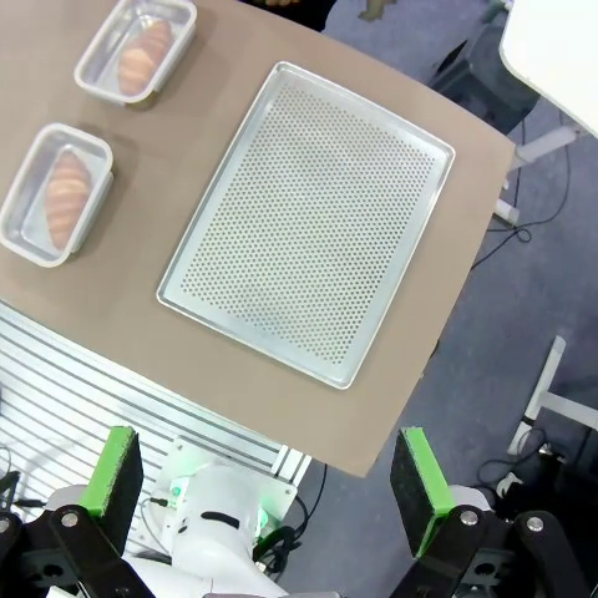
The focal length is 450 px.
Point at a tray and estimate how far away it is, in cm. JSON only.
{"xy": [299, 242], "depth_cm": 63.7}
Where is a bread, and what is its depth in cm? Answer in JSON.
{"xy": [70, 181], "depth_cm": 59.7}
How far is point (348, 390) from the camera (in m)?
0.647
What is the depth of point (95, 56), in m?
0.576
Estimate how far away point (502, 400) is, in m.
1.592
